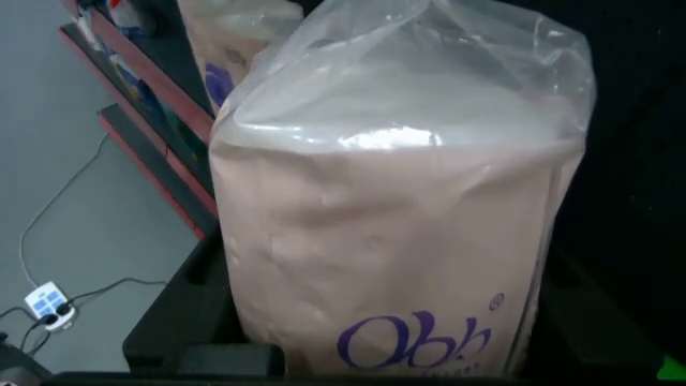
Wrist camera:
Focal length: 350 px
I'd like to know the distance between point column 69, row 71 and point column 104, row 317. Give it in m. Number only.
1.09

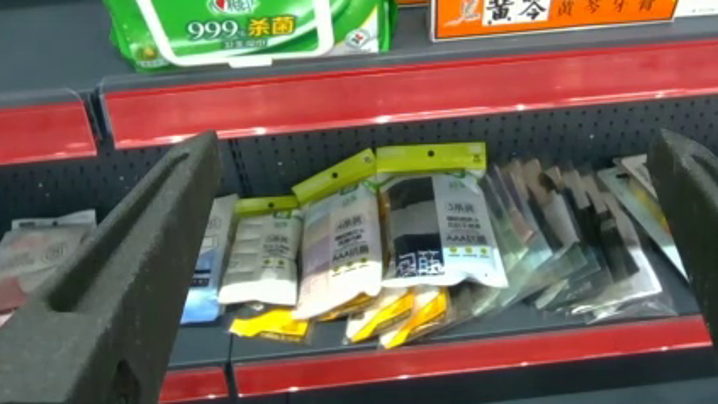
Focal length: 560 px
I'd like to know the distance between point column 321, row 241 and point column 428, row 228. Give it in m. Number only.
0.15

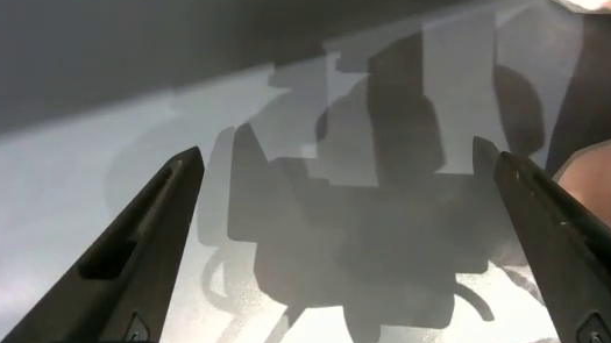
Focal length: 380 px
I'd like to know the distance between point column 208, row 277 and point column 299, row 63. Give it in m. Number only.
0.10

